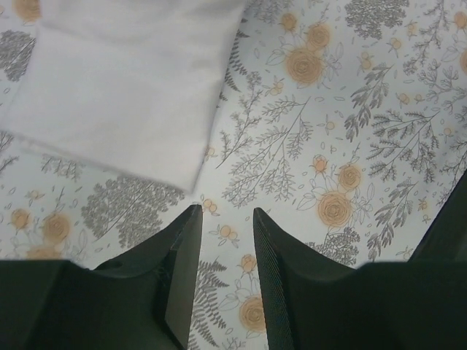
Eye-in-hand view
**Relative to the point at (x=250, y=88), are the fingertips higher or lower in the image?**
lower

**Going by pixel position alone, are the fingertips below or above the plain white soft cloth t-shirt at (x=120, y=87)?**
below

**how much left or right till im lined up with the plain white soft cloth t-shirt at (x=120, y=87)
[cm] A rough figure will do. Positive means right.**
-12

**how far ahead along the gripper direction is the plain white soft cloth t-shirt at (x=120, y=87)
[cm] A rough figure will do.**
20

